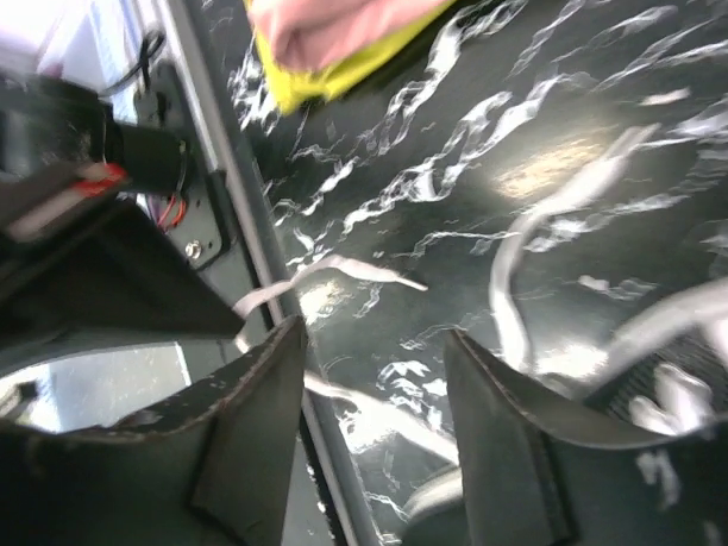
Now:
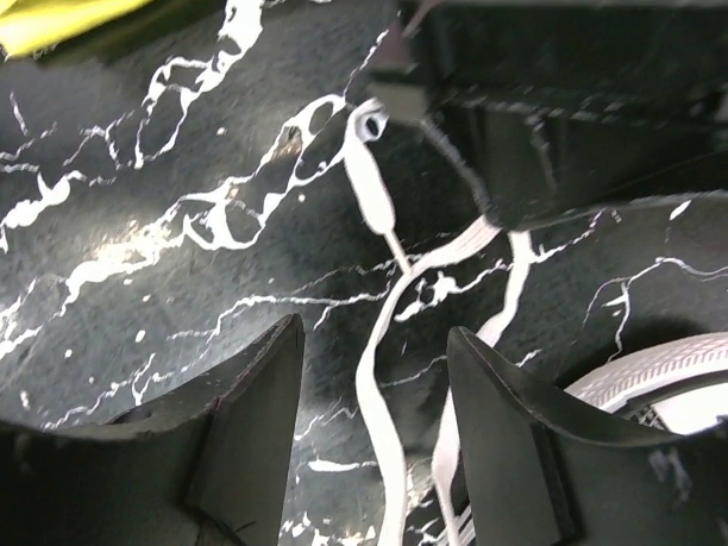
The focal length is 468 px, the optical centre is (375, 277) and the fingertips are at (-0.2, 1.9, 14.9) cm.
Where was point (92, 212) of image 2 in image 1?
[360, 181]
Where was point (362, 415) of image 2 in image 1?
[496, 317]
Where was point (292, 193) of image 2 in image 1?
[465, 164]
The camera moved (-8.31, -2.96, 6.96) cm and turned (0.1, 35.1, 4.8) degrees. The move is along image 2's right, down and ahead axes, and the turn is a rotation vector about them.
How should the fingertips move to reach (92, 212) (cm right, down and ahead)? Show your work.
Match in image 1: (360, 181)
Lens distortion: small
With the camera's turn undone = (360, 181) rotated by (-0.1, -35.1, -4.8) degrees = (12, 174)
Shift in x = 12 − 92 = -80 px
Pixels from centre = 12 − 375 = -363 px
Depth = (focal length × move right − pixels from centre × move ahead) / shift = (468 × (-8.31) − (-363) × 6.96) / (-80) = (-3889.08 − (-2526.48)) / (-80) = -1362.6 / (-80) = 17.0 cm
Right of the camera = (x − centre x) × depth / focal length = (92 − 375) × 17.0 / 468 = -10.3 cm
Down from the camera = (y − centre y) × depth / focal length = (212 − 277) × 17.0 / 468 = -2.4 cm
Offset = (right, down, depth) − fingertips = (-10.3, -2.4, 17.0) − (-0.2, 1.9, 14.9) = (-10.1, -4.3, 2.1) cm
Between the fingers? no
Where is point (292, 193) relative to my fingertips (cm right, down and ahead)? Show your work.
Match in image 1: (465, 164)
Lens distortion: small
With the camera's turn undone = (465, 164) rotated by (-0.1, -35.1, -4.8) degrees = (154, 161)
Shift in x = 154 − 292 = -138 px
Pixels from centre = 154 − 375 = -221 px
Depth = (focal length × move right − pixels from centre × move ahead) / shift = (468 × (-8.31) − (-221) × 6.96) / (-138) = (-3889.08 − (-1538.16)) / (-138) = -2350.92 / (-138) = 17.0 cm
Right of the camera = (x − centre x) × depth / focal length = (292 − 375) × 17.0 / 468 = -3.0 cm
Down from the camera = (y − centre y) × depth / focal length = (193 − 277) × 17.0 / 468 = -3.1 cm
Offset = (right, down, depth) − fingertips = (-3.0, -3.1, 17.0) − (-0.2, 1.9, 14.9) = (-2.8, -5.0, 2.1) cm
Between the fingers? no
